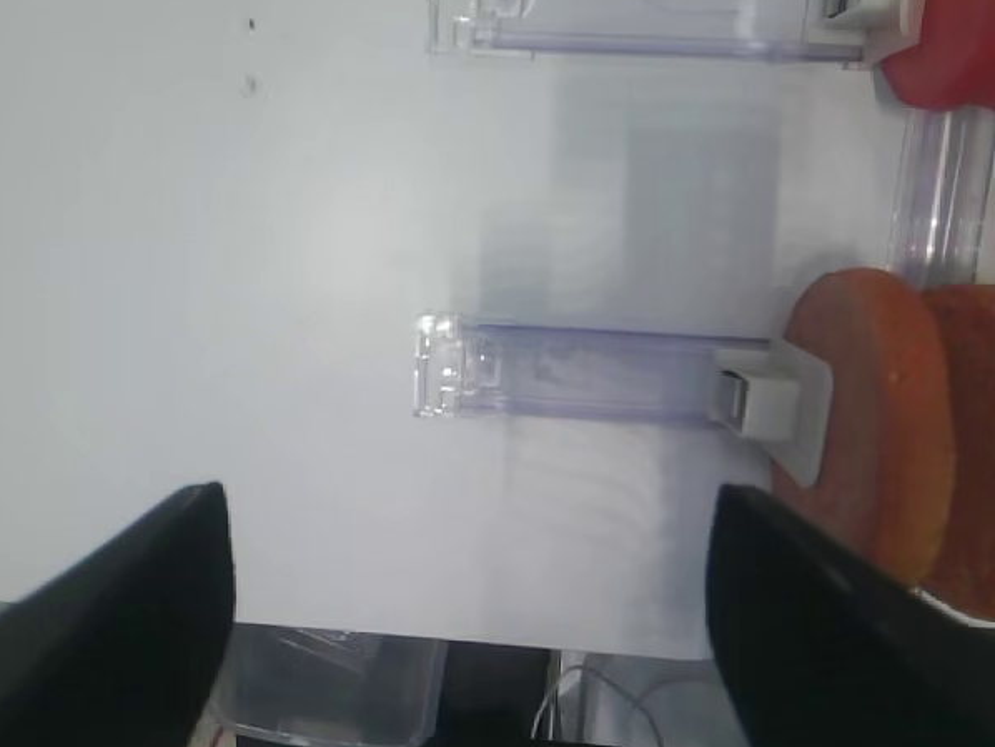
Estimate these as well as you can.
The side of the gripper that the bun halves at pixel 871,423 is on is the right.
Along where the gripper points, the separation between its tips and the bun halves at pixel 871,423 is 0.08 m.
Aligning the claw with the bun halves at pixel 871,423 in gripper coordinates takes 0.10 m to the right and 0.03 m down.
